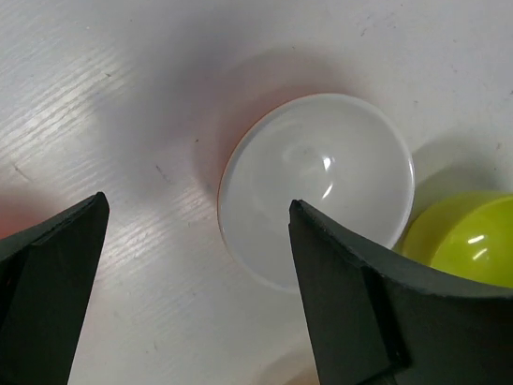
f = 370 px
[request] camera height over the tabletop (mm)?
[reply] approximately 229 millimetres
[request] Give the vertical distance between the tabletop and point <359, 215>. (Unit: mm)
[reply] approximately 29 millimetres
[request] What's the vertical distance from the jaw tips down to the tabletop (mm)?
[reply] approximately 90 millimetres
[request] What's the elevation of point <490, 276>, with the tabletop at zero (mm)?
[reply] approximately 24 millimetres
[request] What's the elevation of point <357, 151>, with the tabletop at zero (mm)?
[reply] approximately 16 millimetres
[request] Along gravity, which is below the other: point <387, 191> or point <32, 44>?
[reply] point <32, 44>
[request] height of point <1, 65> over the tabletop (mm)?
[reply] approximately 0 millimetres
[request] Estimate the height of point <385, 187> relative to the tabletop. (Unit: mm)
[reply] approximately 38 millimetres
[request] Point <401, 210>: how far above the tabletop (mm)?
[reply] approximately 50 millimetres
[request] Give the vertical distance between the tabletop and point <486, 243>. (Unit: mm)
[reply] approximately 19 millimetres
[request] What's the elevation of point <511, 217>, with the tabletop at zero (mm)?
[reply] approximately 35 millimetres
